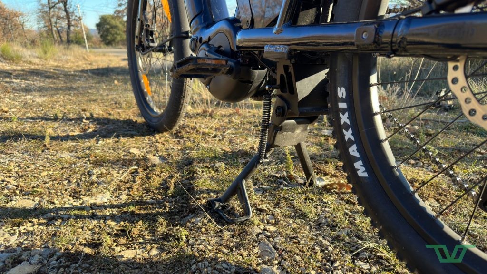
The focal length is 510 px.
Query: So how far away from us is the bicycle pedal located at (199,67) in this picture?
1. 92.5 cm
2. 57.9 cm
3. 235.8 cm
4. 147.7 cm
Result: 1
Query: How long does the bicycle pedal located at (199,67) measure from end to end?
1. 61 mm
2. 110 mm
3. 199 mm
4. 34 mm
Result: 2
